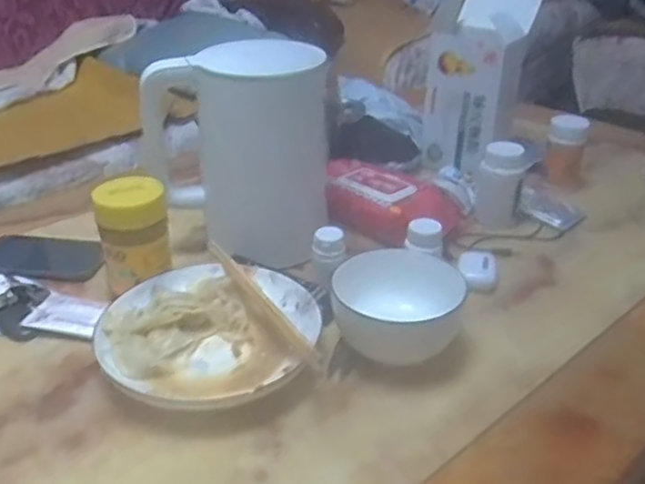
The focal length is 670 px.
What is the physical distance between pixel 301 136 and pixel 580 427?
1.360 ft

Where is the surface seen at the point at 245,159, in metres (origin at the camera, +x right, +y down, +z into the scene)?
(-0.090, -0.096, 0.776)

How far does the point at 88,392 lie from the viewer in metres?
0.597

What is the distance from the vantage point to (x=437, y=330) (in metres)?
0.612

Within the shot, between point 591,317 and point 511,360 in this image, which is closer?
point 511,360

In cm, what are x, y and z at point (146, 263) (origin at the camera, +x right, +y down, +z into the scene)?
(-18.2, 2.2, 69.1)

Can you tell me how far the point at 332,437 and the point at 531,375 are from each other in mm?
202

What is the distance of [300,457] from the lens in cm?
53.5

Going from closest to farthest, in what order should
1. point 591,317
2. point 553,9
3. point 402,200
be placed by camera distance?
point 591,317, point 402,200, point 553,9

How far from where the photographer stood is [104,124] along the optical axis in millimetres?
1701

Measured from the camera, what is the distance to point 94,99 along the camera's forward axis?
169.1 centimetres

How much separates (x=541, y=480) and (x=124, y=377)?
0.353 m

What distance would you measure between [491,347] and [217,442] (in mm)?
279

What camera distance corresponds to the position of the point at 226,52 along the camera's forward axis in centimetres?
72.5

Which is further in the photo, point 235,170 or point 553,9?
point 553,9

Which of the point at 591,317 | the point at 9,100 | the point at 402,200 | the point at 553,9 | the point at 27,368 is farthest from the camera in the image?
the point at 553,9

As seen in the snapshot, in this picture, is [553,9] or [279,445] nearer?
[279,445]

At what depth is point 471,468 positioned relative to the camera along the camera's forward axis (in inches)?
20.55

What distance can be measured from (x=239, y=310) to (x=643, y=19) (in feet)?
6.672

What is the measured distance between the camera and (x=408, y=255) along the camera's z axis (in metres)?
0.669

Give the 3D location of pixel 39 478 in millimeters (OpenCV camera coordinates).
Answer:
(-219, 183, 513)

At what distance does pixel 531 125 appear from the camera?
1.121m

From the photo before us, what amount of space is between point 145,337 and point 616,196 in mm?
685
